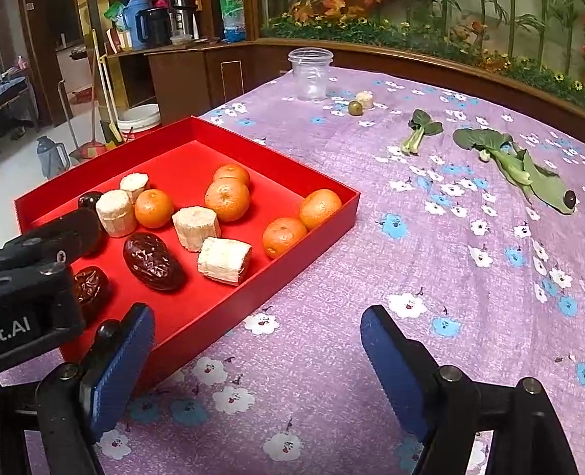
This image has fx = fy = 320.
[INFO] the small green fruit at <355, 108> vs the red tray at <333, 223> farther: The small green fruit.
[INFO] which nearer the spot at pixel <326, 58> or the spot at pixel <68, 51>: The spot at pixel <326, 58>.
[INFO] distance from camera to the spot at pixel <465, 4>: 0.883 meters.
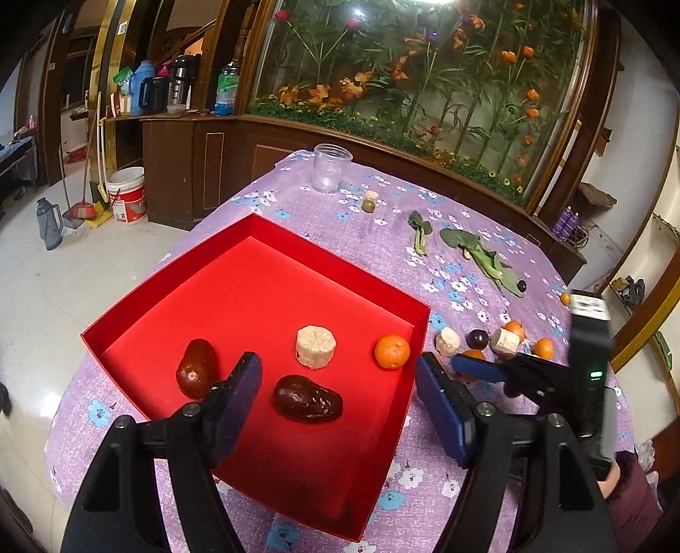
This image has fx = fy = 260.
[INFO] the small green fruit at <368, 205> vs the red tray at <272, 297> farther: The small green fruit.
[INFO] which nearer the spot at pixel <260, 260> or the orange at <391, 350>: The orange at <391, 350>.
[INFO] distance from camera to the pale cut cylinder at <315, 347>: 0.201 meters.
